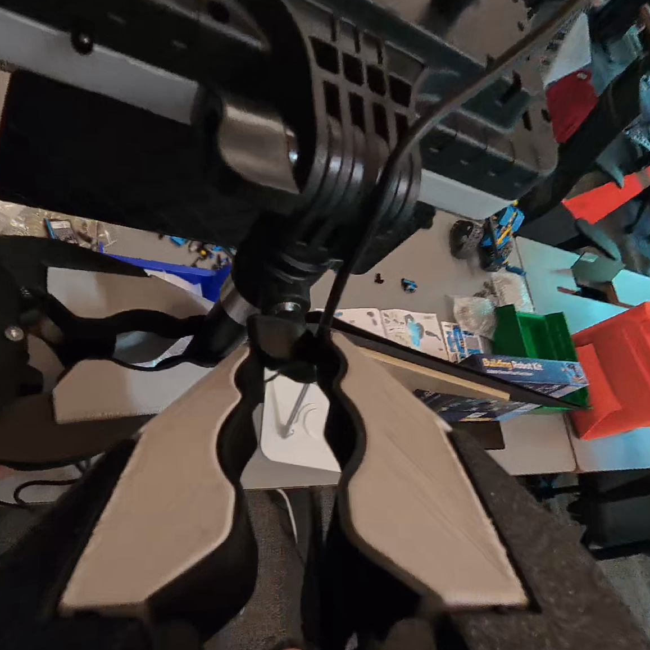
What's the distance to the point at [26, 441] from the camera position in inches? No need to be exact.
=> 6 inches
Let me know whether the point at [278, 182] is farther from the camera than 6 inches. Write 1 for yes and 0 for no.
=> 0
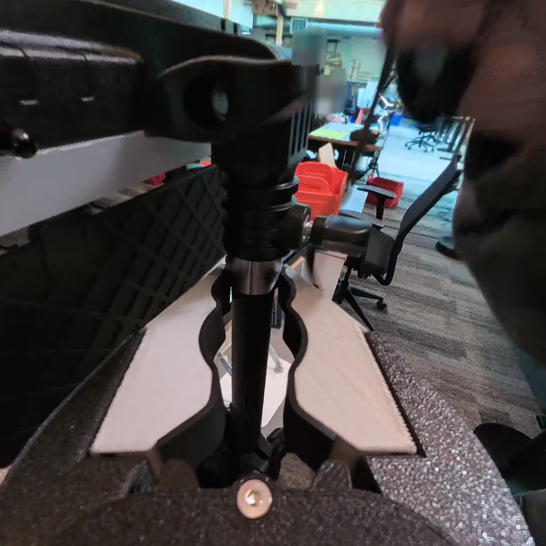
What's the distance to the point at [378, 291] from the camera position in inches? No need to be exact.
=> 98 inches
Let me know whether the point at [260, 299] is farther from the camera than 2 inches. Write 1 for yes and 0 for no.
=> 1
